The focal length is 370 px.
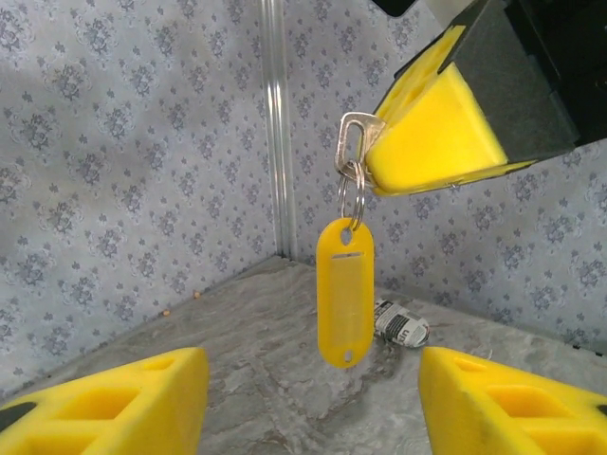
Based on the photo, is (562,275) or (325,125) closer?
(562,275)

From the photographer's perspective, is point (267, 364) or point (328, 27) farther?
point (328, 27)

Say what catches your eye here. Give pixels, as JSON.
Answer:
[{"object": "keyring", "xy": [352, 194]}]

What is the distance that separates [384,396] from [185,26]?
27.75 inches

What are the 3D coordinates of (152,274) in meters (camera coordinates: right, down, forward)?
(-0.300, 0.089, 0.714)

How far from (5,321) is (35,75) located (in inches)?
14.02

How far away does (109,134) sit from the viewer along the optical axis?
0.608 meters

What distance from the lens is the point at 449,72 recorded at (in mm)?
110

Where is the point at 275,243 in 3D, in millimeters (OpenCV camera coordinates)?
(-86, 40, 989)

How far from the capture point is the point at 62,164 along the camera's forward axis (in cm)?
56.0

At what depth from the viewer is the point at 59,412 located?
0.201 feet

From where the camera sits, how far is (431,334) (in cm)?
62.6

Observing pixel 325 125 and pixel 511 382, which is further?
pixel 325 125

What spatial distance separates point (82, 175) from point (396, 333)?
0.560 metres

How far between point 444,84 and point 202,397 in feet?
0.358

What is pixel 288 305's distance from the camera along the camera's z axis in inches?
28.67

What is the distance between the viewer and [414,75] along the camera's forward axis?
0.454ft

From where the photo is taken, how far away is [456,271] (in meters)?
0.745
